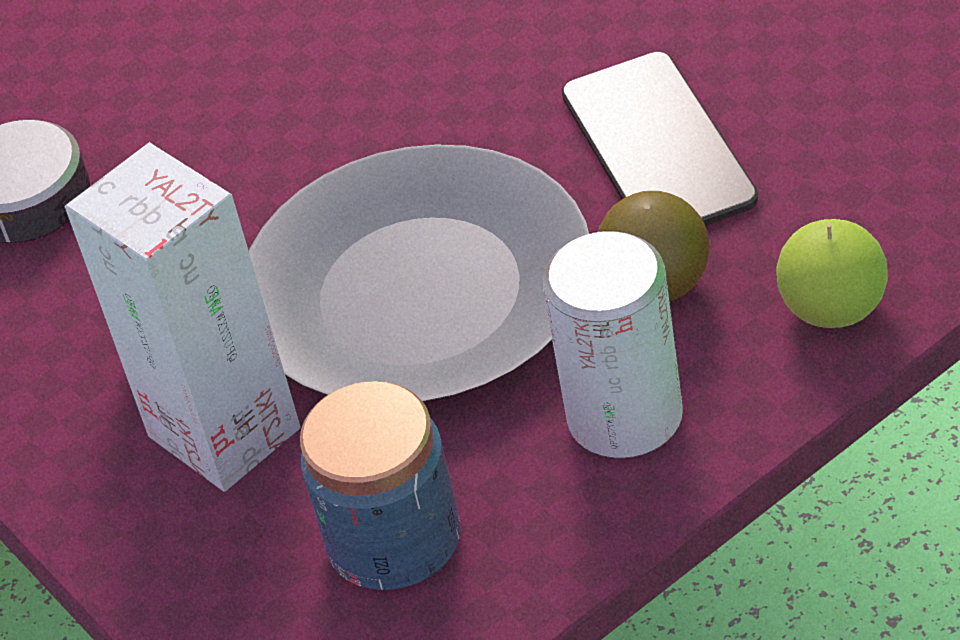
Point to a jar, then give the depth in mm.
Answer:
[379, 485], 1329 mm

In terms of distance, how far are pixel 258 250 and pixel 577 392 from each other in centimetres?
25.9

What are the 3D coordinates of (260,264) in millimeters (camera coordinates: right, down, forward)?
(-133, -34, 1554)

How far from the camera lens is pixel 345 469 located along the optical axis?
4.366 ft

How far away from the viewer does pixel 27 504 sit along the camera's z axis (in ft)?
4.839

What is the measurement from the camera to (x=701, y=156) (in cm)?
158.0

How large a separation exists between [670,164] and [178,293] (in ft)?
1.208

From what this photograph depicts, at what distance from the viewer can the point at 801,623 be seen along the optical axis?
2.270 meters

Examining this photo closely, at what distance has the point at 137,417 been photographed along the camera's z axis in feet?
4.951

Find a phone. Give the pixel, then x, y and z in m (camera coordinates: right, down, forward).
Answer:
(658,136), at (0.112, -0.115, 1.598)

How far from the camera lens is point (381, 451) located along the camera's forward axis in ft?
4.382

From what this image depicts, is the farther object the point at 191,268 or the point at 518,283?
the point at 518,283

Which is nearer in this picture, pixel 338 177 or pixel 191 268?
pixel 191 268

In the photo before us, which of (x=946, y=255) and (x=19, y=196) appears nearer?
(x=946, y=255)

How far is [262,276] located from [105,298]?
16.4 centimetres

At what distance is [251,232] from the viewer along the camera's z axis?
5.258ft

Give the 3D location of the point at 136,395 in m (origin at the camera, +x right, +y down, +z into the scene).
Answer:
(-0.197, 0.043, 1.466)

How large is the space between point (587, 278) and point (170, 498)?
283mm

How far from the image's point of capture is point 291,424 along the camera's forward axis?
1.476 m
